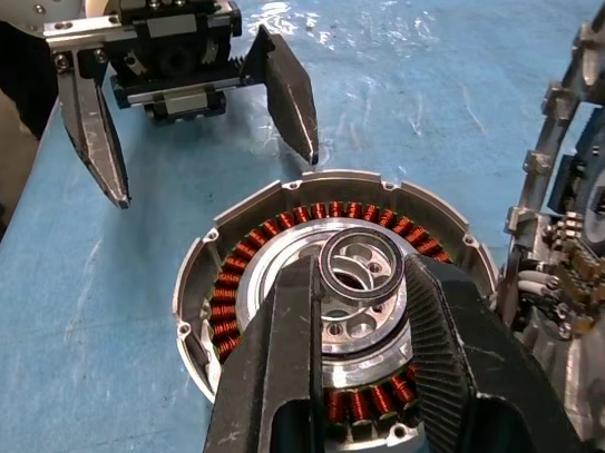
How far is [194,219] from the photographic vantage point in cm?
19.6

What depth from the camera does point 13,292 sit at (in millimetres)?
183

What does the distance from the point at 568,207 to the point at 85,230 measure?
0.622 feet

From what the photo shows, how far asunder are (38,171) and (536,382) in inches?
9.89

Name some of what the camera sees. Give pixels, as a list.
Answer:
- small ring (355,268)

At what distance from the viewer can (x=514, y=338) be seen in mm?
67

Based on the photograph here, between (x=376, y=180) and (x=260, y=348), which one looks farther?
(x=376, y=180)

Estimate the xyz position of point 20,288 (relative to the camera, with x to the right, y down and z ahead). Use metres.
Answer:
(-0.117, 0.026, 0.184)

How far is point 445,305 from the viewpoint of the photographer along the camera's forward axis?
0.074m

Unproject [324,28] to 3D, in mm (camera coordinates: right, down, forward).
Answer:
(16, -142, 314)

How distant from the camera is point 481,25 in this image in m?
0.305

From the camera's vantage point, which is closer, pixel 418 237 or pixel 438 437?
pixel 438 437

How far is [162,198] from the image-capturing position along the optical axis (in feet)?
0.680

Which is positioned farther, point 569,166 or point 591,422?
point 569,166

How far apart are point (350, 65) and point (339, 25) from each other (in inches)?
2.26

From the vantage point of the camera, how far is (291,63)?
0.607 feet

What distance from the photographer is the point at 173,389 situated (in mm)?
149

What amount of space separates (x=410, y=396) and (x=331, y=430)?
2.1 centimetres
